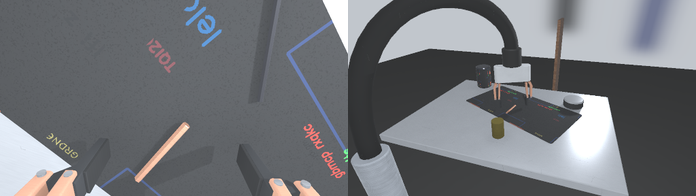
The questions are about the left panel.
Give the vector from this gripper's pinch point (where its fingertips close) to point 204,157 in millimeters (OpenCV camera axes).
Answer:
(28, 12, 17)

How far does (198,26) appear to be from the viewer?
0.115m

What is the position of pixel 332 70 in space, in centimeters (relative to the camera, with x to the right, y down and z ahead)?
(11.5, -2.0, 12.5)

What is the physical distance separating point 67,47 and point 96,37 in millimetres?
23

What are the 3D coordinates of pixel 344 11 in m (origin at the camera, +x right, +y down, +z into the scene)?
(0.112, -0.057, 0.112)

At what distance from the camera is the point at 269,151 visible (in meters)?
0.151

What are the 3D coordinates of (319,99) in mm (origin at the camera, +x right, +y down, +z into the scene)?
(113, 1, 133)

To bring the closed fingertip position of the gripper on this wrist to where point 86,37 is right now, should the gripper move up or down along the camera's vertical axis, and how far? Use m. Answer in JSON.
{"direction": "up", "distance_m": 0.083}

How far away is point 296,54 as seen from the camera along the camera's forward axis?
12.1 cm

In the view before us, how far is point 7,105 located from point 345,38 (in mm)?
258

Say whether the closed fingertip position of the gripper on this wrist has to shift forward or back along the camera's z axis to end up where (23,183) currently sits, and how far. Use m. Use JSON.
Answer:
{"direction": "forward", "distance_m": 0.033}

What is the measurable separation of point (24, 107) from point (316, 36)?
225 mm

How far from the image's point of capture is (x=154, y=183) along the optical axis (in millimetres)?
166

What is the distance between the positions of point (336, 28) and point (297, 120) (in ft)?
0.230

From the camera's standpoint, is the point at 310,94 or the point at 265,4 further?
the point at 310,94

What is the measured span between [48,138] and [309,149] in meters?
0.228

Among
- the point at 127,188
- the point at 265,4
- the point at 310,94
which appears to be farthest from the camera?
the point at 127,188

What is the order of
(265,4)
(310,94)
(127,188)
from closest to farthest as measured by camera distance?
(265,4) → (310,94) → (127,188)

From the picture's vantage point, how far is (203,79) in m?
0.128

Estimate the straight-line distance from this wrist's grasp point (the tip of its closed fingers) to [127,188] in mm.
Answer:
73

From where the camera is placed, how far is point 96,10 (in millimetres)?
112

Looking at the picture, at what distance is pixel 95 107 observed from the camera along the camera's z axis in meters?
0.137

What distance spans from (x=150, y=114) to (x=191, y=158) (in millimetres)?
56

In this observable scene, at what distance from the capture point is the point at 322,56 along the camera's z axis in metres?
0.121

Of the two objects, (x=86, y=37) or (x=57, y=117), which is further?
(x=57, y=117)

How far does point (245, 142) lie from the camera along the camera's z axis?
148 mm
